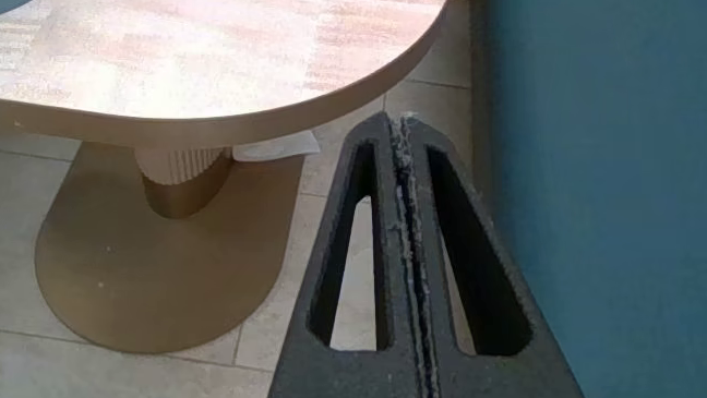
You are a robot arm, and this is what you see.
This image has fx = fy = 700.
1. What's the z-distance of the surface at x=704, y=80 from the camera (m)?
0.843 m.
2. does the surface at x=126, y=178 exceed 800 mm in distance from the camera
Yes.
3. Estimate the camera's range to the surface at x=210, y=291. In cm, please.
104.9 cm.
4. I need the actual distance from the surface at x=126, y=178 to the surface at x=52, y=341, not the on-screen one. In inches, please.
11.6 in.
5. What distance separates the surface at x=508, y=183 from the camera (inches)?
29.4 in.
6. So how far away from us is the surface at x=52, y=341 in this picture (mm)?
989 mm.
